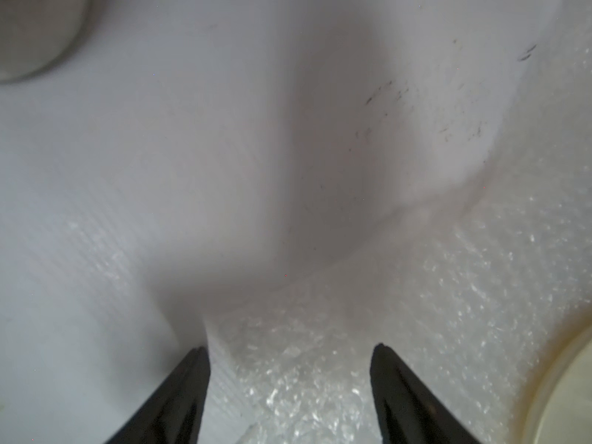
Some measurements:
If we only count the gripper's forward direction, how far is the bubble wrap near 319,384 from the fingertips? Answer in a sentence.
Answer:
The axial distance from the jaws to the bubble wrap near 319,384 is 1.0 cm.
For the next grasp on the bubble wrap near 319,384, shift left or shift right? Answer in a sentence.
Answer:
From the hand's current position, the bubble wrap near 319,384 is to the right.
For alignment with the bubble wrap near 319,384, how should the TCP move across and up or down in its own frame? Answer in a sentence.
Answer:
To center the bubble wrap near 319,384 on the tool axis, the gripper moves 1.5 cm right and 3.3 cm down.
